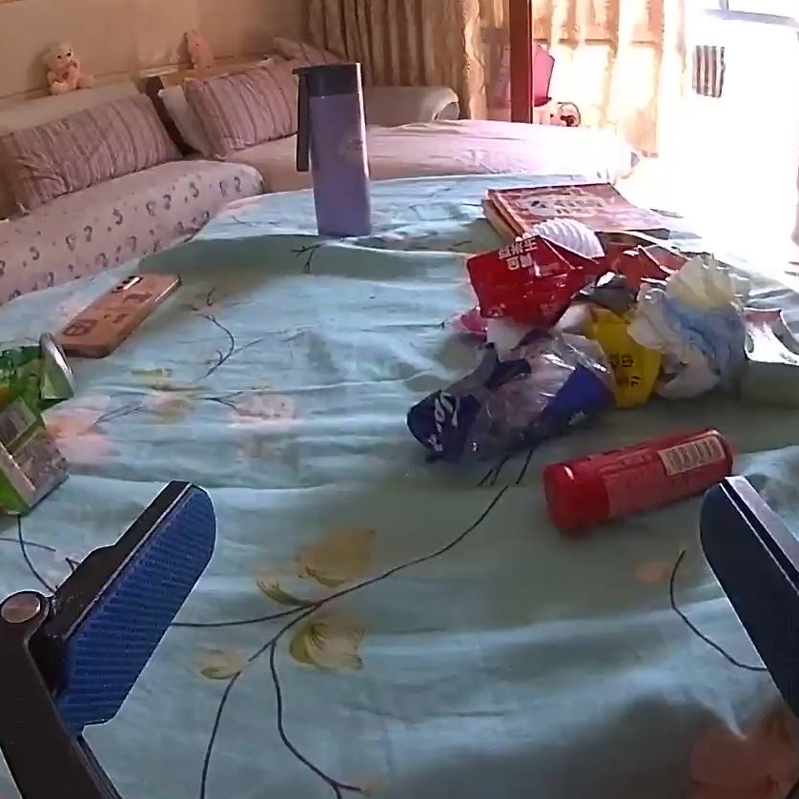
How wide does the hand have to open to take the red packet @ (526, 284) (inches)? Just the number.
2.9
What depth would a depth sensor at the camera report for the red packet @ (526, 284) (inches)? Just the number.
14.0
Which of the two, the purple tumbler or the can @ (589, 490), is further from the camera?
purple tumbler
Compute the norm of the vector from the can @ (589, 490) to the purple tumbler @ (330, 99). Give it in inches. Just the number.
18.6
